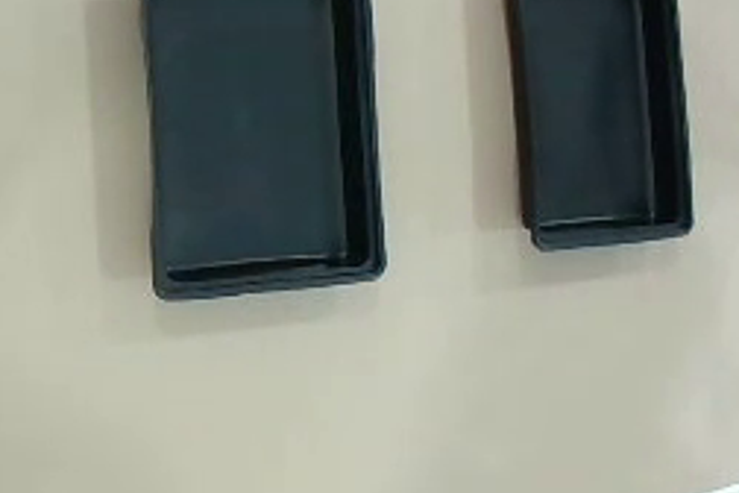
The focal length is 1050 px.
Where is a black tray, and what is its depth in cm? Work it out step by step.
Location: (256, 39)
Edges: (150, 125), (373, 112)
Size in pixels = sqrt((373 - 150)**2 + (125 - 112)**2) = 223 px
Actual size ~ 12.9 cm
Distance = focal length * actual size / size in pixels = 1050 * 12.9 / 223 = 60.7 cm
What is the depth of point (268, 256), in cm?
61.5
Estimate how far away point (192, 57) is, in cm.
58.9
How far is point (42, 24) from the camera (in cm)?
56.3
